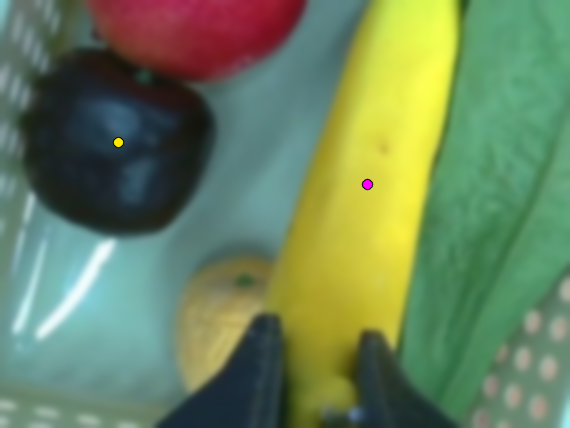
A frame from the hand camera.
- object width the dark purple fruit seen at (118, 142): 59 mm
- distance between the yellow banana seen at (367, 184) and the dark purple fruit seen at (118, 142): 92 mm
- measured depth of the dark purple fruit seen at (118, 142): 211 mm
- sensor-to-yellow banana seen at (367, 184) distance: 161 mm
